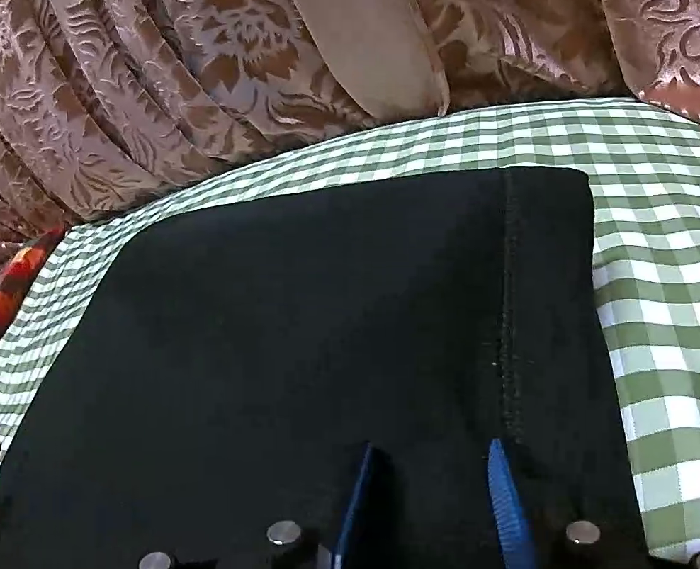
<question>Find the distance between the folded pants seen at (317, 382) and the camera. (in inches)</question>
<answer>5.8 in</answer>
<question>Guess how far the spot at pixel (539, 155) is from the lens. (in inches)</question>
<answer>11.4 in</answer>
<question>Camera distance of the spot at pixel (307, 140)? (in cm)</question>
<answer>49.4 cm</answer>
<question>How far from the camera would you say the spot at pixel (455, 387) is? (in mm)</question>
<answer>126 mm</answer>
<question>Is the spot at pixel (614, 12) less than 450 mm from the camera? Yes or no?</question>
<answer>yes</answer>
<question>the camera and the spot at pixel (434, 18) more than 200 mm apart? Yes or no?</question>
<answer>yes</answer>
